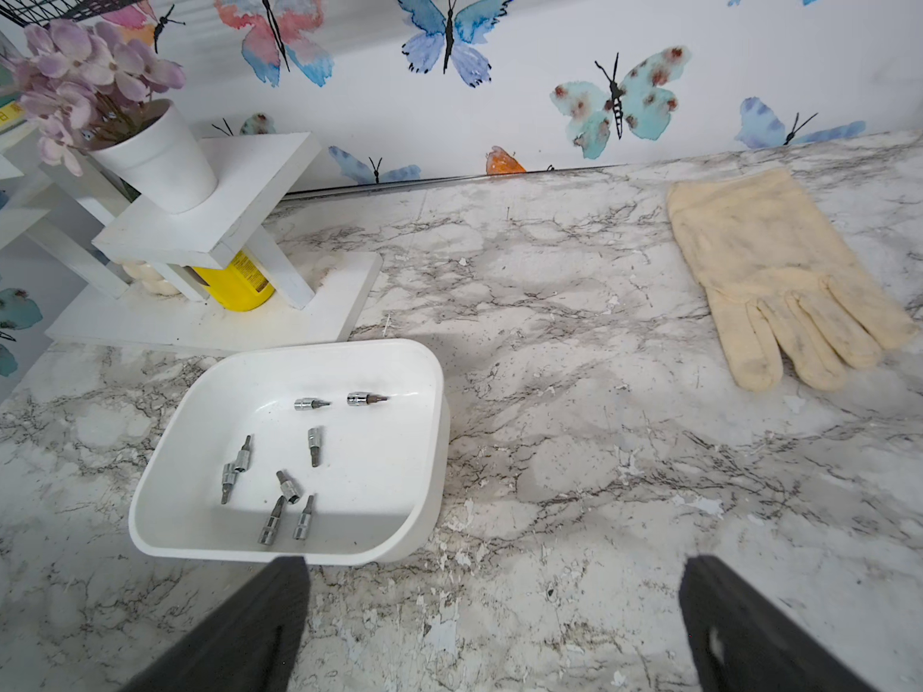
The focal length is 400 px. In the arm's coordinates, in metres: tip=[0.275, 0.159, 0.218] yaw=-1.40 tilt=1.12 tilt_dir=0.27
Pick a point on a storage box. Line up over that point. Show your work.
Storage box: at (379, 470)
Going straight down, the gripper lands at: (552, 642)
Gap right in the picture ≈ -0.137 m
Gap up in the picture ≈ 0.116 m
Picture right, in the arm's axes = (cos(yaw), sin(yaw)) = (cos(-1.40), sin(-1.40)) = (0.170, -0.985)
Picture up, in the arm's axes = (-sin(yaw), cos(yaw)) = (0.985, 0.170)
Move = gap right · picture right + gap up · picture up = -0.137 · (0.170, -0.985) + 0.116 · (0.985, 0.170) = (0.091, 0.155) m
Target = tip + move = (0.275, 0.159) + (0.091, 0.155) = (0.366, 0.314) m
Distance to move = √(0.091² + 0.155²) = 0.180 m
Lined up before moving (within 0.02 m)? 0.180 ≥ 0.02, so no
